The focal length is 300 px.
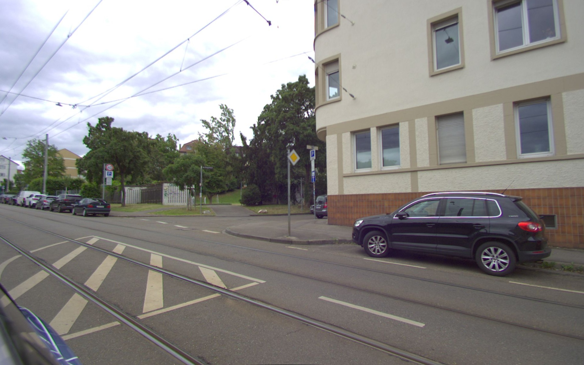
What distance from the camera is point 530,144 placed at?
913 centimetres

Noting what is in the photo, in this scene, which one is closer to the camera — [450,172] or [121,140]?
[450,172]

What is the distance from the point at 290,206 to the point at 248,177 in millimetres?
5490

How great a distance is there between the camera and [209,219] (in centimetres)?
2067

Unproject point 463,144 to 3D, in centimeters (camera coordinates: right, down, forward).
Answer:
(591, -121, 1020)

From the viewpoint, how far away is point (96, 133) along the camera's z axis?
31.2 meters

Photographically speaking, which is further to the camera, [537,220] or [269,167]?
[269,167]

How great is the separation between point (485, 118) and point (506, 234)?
16.8 ft

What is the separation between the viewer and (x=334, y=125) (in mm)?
13298

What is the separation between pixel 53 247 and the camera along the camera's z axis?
27.1ft

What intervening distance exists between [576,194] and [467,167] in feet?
8.83

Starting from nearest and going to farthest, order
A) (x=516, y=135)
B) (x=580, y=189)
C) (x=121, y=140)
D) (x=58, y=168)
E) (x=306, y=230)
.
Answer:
1. (x=580, y=189)
2. (x=516, y=135)
3. (x=306, y=230)
4. (x=121, y=140)
5. (x=58, y=168)

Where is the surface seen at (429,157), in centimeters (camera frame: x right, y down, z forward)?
(499, -81, 1066)

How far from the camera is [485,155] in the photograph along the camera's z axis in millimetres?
9594

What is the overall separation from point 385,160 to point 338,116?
2.81 metres

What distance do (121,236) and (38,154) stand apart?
6447cm

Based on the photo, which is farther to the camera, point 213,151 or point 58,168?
point 58,168

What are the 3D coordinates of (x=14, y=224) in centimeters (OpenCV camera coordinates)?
(-1329, 202, 1477)

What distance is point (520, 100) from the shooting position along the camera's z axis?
919 centimetres

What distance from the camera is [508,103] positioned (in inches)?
366

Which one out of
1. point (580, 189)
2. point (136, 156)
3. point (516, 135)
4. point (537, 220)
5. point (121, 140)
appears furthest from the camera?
point (136, 156)

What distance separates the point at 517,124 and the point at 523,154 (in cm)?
90

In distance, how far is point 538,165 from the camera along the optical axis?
8742 millimetres
